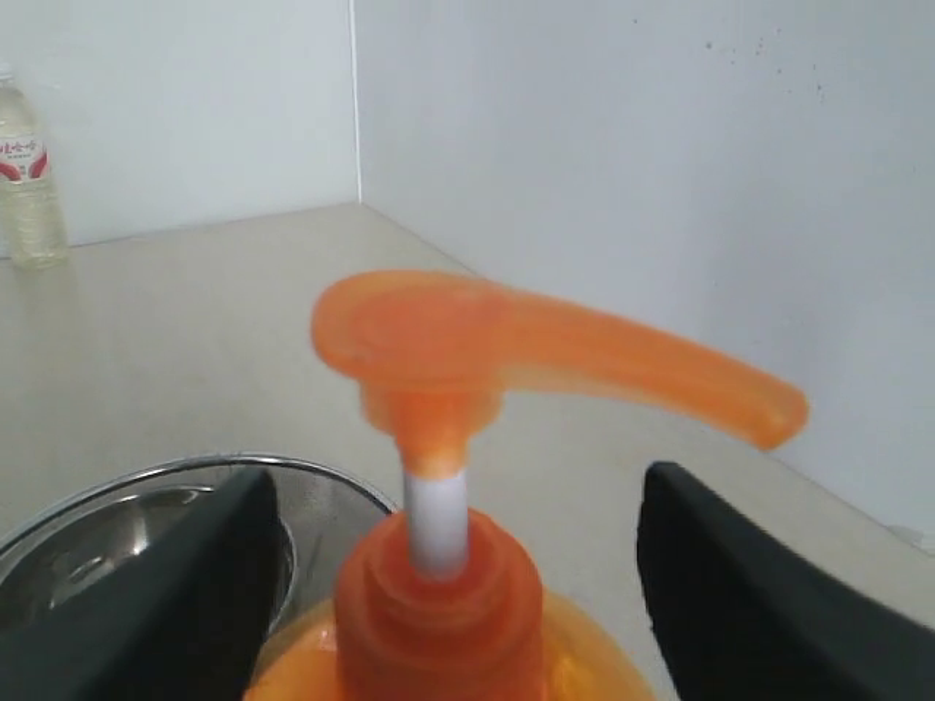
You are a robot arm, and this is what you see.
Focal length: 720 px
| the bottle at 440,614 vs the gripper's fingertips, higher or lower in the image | Lower. |
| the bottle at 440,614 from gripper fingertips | 0.017m. |
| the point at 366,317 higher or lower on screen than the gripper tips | Higher. |
